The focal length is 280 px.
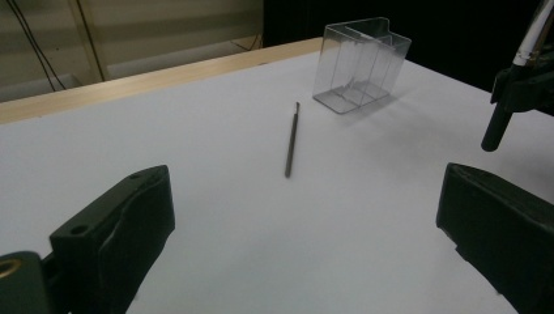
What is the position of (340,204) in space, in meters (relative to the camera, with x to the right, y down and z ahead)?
(0.059, 0.044, 0.266)

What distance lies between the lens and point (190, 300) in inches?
7.39

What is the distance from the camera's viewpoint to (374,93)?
40.9cm

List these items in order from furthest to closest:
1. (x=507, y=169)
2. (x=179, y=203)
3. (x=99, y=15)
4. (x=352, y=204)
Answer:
1. (x=99, y=15)
2. (x=507, y=169)
3. (x=352, y=204)
4. (x=179, y=203)

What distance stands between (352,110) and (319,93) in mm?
52

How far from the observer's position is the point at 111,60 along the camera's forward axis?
4.310 ft

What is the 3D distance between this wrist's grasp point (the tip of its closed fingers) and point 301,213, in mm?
146

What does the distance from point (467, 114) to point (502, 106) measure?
0.804 ft

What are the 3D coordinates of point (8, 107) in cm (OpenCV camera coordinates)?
(-34.3, -6.3, 35.9)

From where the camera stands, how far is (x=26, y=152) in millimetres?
272

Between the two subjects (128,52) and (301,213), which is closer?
(301,213)

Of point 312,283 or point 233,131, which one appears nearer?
point 312,283

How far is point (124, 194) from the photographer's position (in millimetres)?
70

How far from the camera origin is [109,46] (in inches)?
50.17

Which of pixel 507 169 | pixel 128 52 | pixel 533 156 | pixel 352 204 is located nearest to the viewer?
pixel 352 204

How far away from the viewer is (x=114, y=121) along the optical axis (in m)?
0.32

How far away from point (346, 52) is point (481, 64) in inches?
25.41

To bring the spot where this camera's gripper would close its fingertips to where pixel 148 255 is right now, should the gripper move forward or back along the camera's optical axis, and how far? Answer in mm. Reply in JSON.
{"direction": "back", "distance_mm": 39}

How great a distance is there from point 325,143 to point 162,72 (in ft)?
1.01

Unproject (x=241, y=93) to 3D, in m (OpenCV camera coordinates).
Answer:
(-0.052, -0.091, 0.403)

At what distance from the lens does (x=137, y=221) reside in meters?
0.07

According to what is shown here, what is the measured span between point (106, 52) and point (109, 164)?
4.190 feet

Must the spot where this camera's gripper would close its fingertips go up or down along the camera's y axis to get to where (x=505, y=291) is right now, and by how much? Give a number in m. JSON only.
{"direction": "down", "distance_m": 0.025}

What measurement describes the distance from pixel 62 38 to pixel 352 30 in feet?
4.17

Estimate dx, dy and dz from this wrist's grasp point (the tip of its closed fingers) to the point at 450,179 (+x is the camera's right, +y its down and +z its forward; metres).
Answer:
(0.043, -0.001, -0.028)

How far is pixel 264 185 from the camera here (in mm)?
275

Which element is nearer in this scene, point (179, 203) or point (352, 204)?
point (179, 203)
